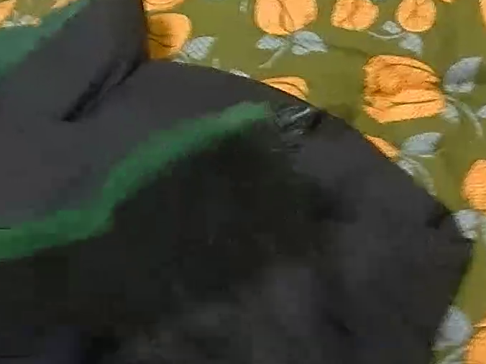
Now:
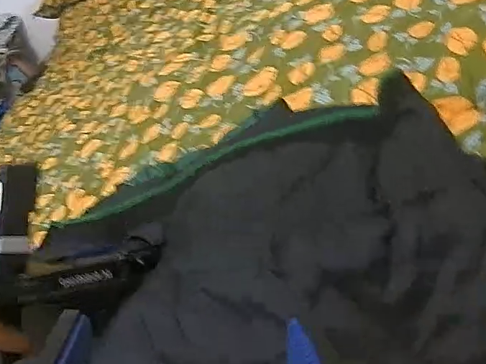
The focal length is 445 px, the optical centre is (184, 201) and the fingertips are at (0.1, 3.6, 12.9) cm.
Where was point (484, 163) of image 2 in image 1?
[431, 209]
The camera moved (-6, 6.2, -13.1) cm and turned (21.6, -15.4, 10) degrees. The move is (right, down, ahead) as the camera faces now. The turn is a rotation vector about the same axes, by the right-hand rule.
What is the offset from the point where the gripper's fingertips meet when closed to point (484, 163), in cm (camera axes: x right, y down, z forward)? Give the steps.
Match in image 1: (431, 209)
Lens distortion: too large to triangulate
Depth ≈ 23.7 cm
Right of the camera ≈ 19.3 cm
Down from the camera ≈ -2.5 cm
Offset = (right, down, depth) − fingertips = (19.3, -2.5, 23.7) − (0.1, 3.6, 12.9) = (19.2, -6.1, 10.8) cm
Between the fingers? no
